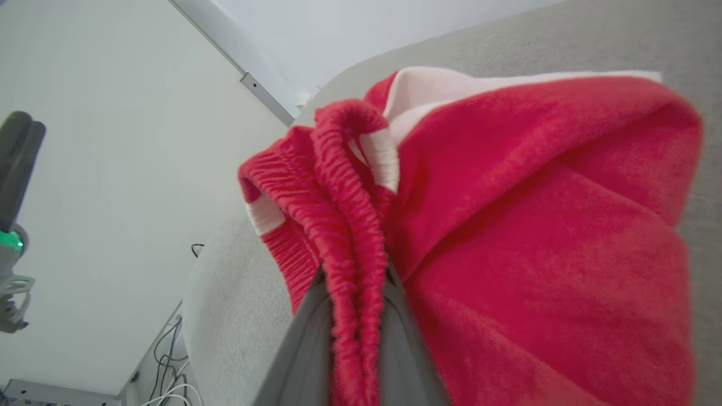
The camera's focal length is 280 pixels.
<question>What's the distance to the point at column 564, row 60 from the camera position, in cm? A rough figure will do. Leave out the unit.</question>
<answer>18</answer>
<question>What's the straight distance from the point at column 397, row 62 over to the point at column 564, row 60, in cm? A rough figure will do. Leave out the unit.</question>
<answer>20</answer>
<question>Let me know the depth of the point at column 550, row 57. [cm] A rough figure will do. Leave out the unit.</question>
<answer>19</answer>
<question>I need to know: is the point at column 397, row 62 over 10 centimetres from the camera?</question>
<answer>yes</answer>
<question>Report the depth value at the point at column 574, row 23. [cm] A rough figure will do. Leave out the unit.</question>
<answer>20</answer>
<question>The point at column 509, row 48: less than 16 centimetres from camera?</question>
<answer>no</answer>
